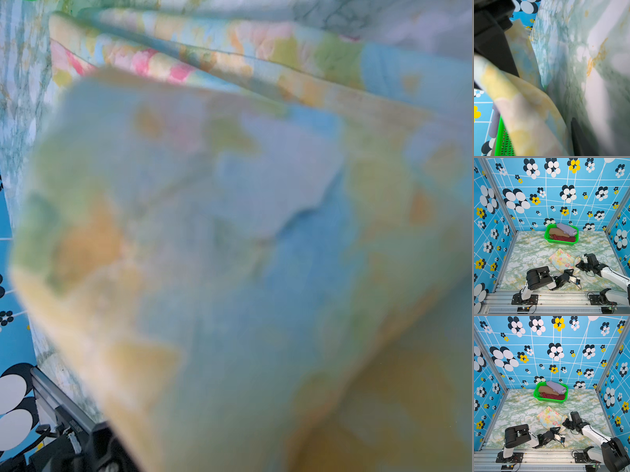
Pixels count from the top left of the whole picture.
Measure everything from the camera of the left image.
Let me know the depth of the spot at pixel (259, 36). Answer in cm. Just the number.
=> 13.4
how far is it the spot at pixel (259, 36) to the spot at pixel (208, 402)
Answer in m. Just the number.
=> 0.150
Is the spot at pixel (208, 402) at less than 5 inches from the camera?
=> yes
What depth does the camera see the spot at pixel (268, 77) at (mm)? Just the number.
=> 134
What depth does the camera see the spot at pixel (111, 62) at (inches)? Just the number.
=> 7.2
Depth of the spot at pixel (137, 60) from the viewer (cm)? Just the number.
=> 17.0
